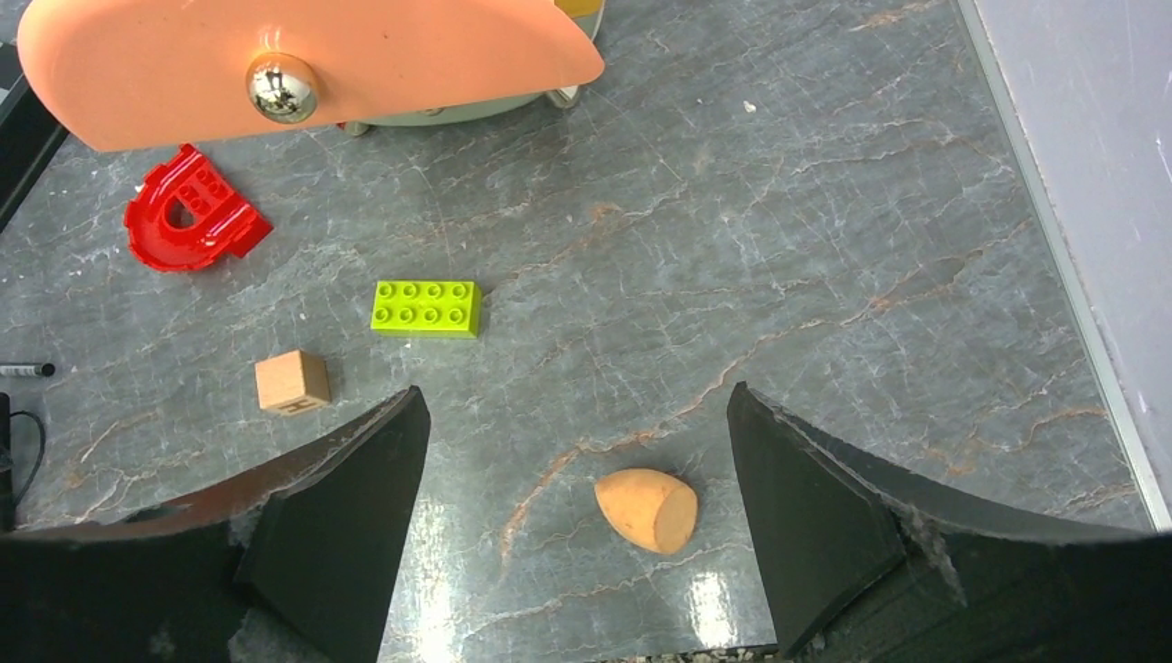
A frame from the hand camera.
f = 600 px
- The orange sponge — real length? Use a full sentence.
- Based on the photo, the length of the orange sponge is estimated at 2.2 inches.
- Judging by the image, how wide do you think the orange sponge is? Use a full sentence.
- The width across the orange sponge works out to 1.5 inches.
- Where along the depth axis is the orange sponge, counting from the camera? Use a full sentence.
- The estimated depth of the orange sponge from the camera is 11.8 inches.
